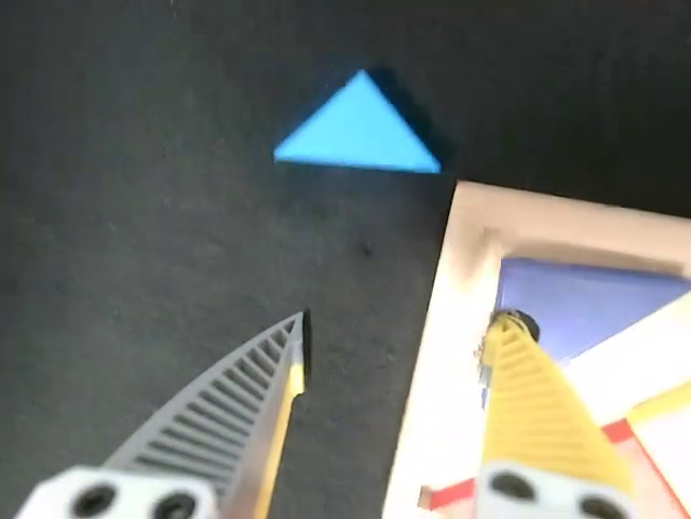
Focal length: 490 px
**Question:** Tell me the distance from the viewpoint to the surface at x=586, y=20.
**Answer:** 116 millimeters.

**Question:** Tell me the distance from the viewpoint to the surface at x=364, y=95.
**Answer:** 131 millimeters.

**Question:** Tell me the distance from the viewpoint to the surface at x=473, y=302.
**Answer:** 140 millimeters.

